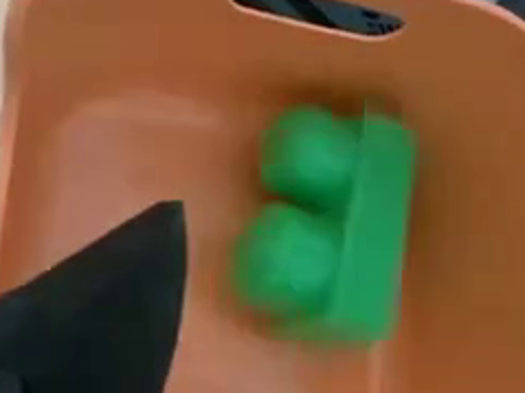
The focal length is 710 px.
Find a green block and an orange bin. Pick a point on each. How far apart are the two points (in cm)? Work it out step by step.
Green block: at (319, 266), depth ≈ 18.3 cm
Orange bin: at (157, 71), depth ≈ 19.8 cm
Gap across the image ≈ 6.8 cm
Depth gap = 19.8 - 18.3 = 1.5 cm
Distance = √(gap across the image² + depth gap²) = √(6.8² + 1.5²) = 7.0 cm
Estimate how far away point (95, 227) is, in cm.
19.0
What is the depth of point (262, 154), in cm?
20.5
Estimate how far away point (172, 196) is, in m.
0.201
